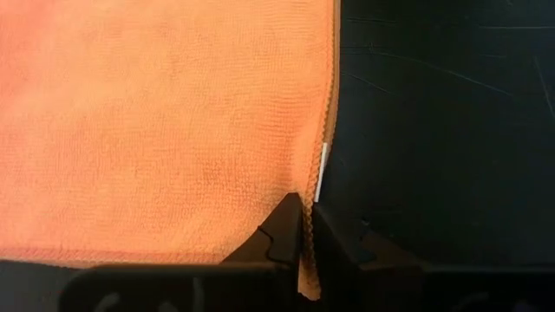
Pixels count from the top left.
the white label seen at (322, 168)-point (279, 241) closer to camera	Point (279, 241).
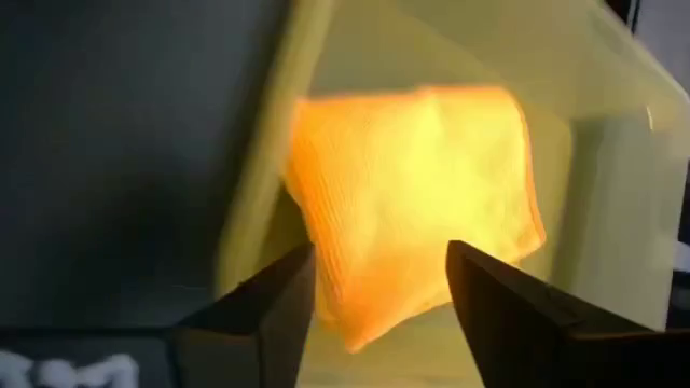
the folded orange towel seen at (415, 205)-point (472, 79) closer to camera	The folded orange towel seen at (415, 205).
